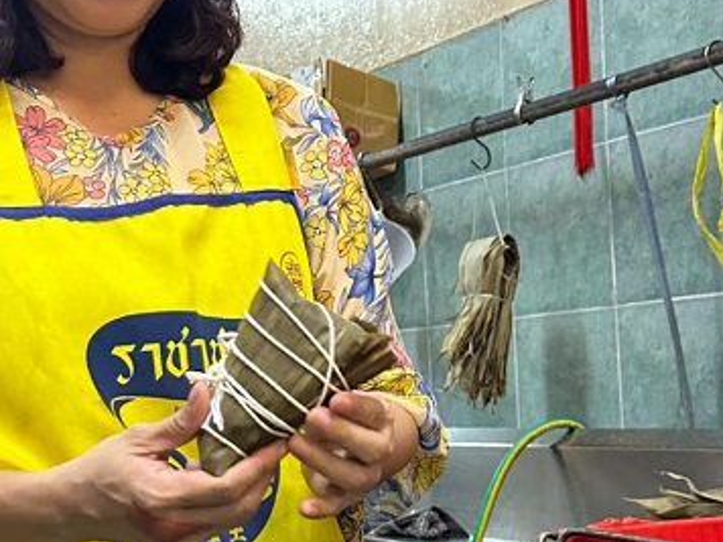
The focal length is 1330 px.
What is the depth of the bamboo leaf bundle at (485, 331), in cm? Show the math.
Endpoints: (494, 235), (474, 406)
Real size ≈ 33.5 cm
Size in the image = √((494 - 474)² + (406 - 235)²) = 172 px
Distance = focal length × real size / size in the image = 1330 × 33.5 / 172 = 259.0 cm
